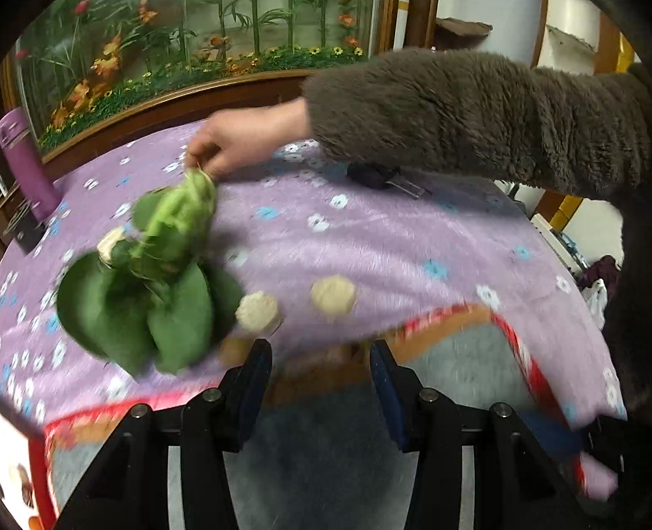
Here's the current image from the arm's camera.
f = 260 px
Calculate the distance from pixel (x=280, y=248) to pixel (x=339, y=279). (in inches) 2.4 in
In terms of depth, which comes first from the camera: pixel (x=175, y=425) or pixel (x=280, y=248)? pixel (x=175, y=425)
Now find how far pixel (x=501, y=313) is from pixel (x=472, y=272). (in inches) 1.8 in
